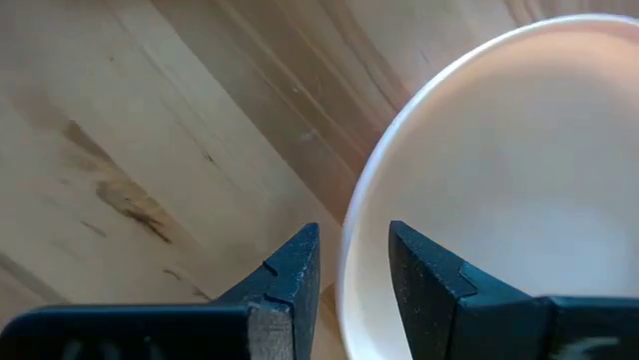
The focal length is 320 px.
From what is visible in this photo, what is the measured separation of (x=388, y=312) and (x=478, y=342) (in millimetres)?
90

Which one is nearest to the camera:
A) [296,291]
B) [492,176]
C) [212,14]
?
[296,291]

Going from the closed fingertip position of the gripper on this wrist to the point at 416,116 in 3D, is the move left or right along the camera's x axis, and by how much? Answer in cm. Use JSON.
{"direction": "right", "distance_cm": 2.4}

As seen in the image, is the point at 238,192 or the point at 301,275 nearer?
the point at 301,275

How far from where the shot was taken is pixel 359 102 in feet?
0.401

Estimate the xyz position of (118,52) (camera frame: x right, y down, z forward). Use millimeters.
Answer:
(-67, -42, 104)

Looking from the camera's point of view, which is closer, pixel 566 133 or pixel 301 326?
pixel 301 326

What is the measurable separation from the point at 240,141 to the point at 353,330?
89 mm

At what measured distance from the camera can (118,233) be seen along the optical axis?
11.4 centimetres

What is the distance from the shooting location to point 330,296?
135 mm

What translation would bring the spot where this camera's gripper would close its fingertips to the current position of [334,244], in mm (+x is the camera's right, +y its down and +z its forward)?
(-7, 7, 21)

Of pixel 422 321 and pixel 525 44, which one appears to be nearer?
pixel 422 321

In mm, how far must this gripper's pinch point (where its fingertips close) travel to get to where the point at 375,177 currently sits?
26

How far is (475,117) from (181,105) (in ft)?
0.365

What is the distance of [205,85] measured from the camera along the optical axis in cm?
11.1

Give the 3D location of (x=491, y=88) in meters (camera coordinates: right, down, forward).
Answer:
(0.066, -0.036, 0.128)

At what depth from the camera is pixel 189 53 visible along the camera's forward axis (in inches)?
4.26

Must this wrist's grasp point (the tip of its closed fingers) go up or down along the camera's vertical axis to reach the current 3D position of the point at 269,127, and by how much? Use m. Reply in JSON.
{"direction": "up", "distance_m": 0.038}

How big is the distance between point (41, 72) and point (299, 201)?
3.66 inches

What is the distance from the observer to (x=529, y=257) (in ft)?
0.491

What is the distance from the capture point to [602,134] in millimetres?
142

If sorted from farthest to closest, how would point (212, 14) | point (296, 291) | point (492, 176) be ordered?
point (492, 176), point (212, 14), point (296, 291)

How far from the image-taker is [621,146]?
14.5cm

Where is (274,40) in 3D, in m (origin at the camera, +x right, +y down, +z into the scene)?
(-0.018, -0.049, 0.113)

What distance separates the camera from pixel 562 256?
0.153 m

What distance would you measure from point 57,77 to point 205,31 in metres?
0.049

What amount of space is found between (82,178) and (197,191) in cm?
3.7
